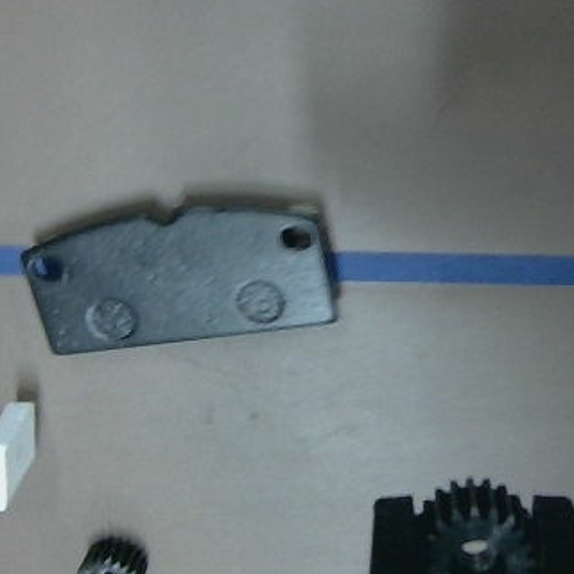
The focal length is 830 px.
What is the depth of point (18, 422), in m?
0.258
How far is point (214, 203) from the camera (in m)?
0.248
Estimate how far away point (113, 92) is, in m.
0.237
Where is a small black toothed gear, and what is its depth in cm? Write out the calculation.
Position in the image: (478, 524)
Endpoints: (425, 549), (533, 543)
Size in pixels = sqrt((533 - 425)^2 + (549 - 543)^2) = 108 px
Physical size: about 1.8 cm
Depth = focal length * physical size / size in pixels = 830 * 1.8 / 108 = 13.8 cm
